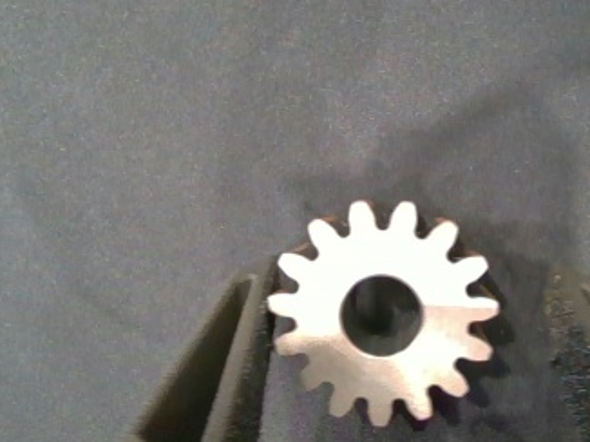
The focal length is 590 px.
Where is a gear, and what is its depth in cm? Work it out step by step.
Position in the image: (382, 359)
Edges: (310, 223), (456, 396)
Size in pixels = sqrt((456 - 310)^2 + (396 - 223)^2) = 226 px
True size: about 4.1 cm
Depth = focal length * true size / size in pixels = 590 * 4.1 / 226 = 10.7 cm
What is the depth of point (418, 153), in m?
0.13
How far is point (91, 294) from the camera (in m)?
0.14
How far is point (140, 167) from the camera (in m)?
0.13
